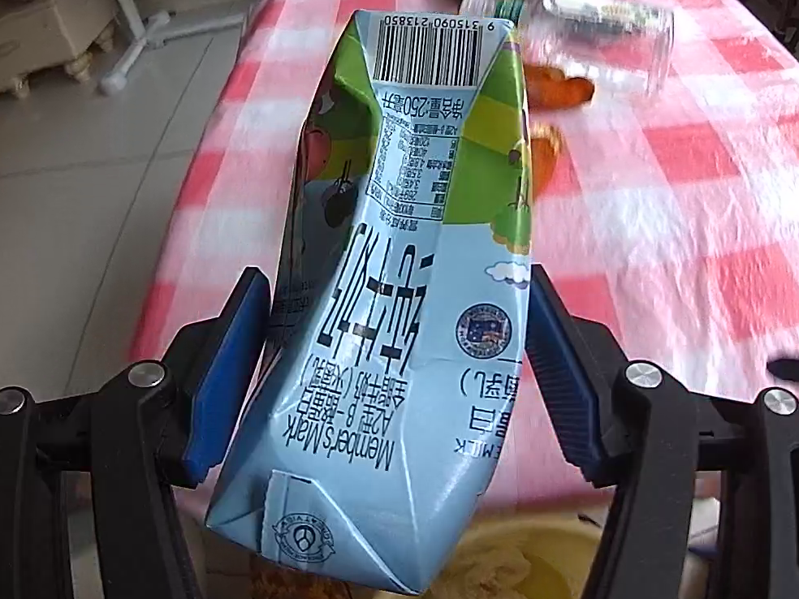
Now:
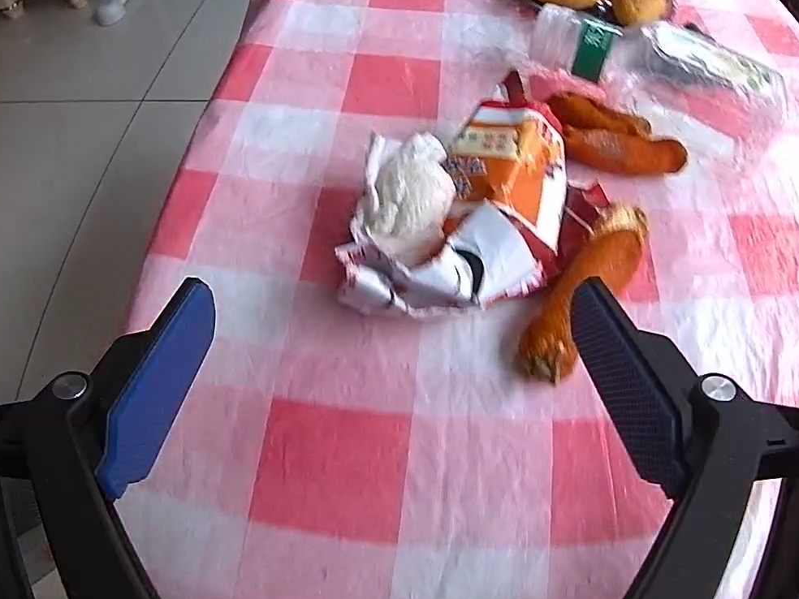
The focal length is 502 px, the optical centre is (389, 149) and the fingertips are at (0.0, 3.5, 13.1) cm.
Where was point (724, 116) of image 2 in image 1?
[634, 56]
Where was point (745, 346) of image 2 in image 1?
[667, 220]
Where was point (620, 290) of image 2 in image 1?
[544, 187]
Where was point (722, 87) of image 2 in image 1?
[619, 30]
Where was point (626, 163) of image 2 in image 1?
[542, 100]
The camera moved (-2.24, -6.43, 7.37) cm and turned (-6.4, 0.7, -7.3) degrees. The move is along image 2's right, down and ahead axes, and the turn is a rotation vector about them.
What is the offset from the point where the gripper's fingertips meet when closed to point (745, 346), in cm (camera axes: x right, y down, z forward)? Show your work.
In image 1: (667, 220)
Lens distortion: too large to triangulate
Depth by eye ≈ 18.5 cm
Right of the camera ≈ 17.3 cm
Down from the camera ≈ 9.6 cm
Offset = (right, down, depth) - fingertips = (17.3, 9.6, 18.5) - (0.0, 3.5, 13.1) = (17.3, 6.1, 5.4) cm
Would closing now pinch that exact spot? no
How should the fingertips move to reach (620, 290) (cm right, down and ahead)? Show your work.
In image 1: (544, 187)
Lens distortion: too large to triangulate
Depth by eye ≈ 20.4 cm
Right of the camera ≈ 10.5 cm
Down from the camera ≈ 6.4 cm
Offset = (right, down, depth) - fingertips = (10.5, 6.4, 20.4) - (0.0, 3.5, 13.1) = (10.5, 2.9, 7.3) cm
Would closing now pinch that exact spot? no
